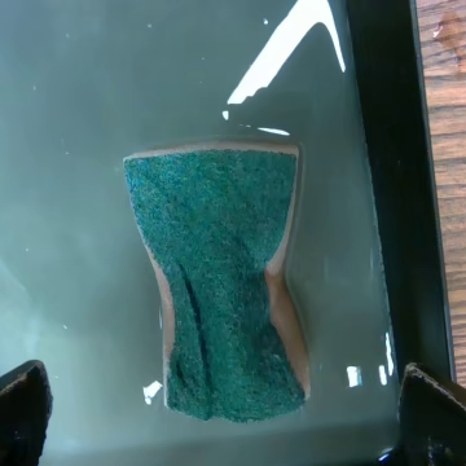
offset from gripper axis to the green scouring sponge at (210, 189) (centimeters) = 0.4 to the left, 3.0 up
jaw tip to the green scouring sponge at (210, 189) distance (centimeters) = 5.6
